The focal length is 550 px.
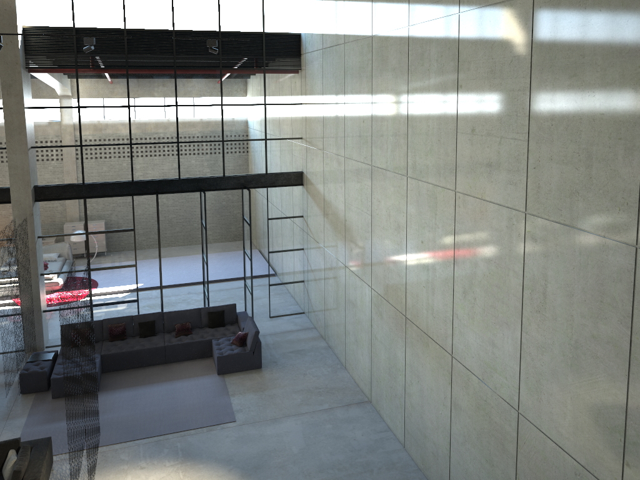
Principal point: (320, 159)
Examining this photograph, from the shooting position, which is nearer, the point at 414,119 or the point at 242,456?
the point at 414,119

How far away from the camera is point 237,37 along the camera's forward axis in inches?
528

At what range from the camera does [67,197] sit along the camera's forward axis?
12624 millimetres

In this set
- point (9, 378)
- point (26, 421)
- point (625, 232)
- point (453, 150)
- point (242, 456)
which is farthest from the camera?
point (9, 378)

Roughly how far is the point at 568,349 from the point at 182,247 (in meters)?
17.7

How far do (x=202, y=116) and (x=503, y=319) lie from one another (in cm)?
908

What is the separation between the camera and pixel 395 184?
29.4ft

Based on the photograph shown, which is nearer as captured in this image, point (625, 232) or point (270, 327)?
point (625, 232)

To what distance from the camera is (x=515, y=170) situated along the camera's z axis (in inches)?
237

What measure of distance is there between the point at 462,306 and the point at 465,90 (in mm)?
2799

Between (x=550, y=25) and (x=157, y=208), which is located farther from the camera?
(x=157, y=208)

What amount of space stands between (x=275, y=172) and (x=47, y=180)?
208 inches

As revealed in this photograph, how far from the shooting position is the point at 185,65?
13121 millimetres

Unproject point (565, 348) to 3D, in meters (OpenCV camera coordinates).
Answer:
(2.42, 1.86, 5.41)

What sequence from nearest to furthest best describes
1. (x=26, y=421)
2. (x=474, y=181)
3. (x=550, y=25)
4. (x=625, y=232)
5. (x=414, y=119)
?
1. (x=625, y=232)
2. (x=550, y=25)
3. (x=474, y=181)
4. (x=414, y=119)
5. (x=26, y=421)

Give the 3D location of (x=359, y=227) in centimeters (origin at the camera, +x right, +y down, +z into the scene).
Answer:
(77, 130, 1057)

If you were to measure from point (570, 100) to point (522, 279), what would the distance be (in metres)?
2.03

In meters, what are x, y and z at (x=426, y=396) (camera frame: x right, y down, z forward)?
(1.60, 3.56, 8.26)

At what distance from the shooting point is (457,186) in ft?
23.5

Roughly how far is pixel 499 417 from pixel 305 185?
8.28 m

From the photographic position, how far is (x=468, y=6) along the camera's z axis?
6.75m

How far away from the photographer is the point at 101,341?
12.2 meters

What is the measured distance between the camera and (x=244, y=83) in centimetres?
1359
